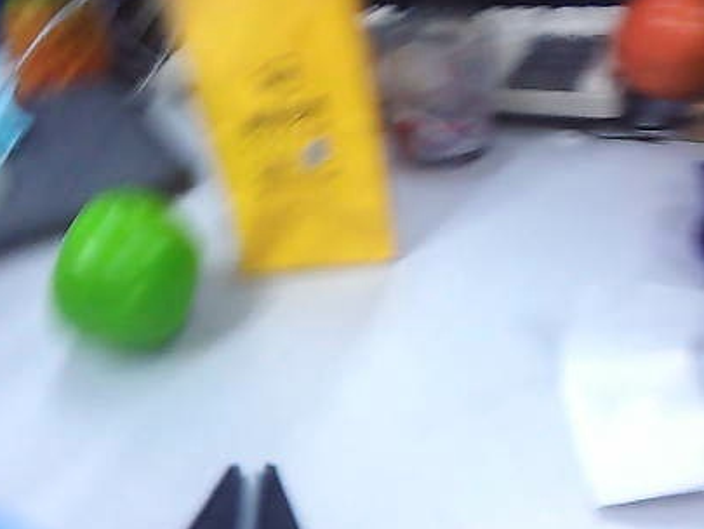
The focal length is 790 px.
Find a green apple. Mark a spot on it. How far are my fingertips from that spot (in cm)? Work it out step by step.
Where the fingertips would meet: pixel (250, 479), depth ≈ 9.6 cm
Green apple: pixel (127, 265), depth ≈ 39.1 cm
Ahead = object depth − fingertip depth = 39.1 − 9.6 = 29.5 cm
Right of the fingertips ≈ -8.8 cm
Down from the fingertips ≈ 0.9 cm
Total distance = √(ahead² + right² + down²) = √(29.5² + (-8.8)² + 0.9²) = 30.8 cm
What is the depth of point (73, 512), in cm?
33.6
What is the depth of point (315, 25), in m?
0.409
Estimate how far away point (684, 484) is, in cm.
29.7
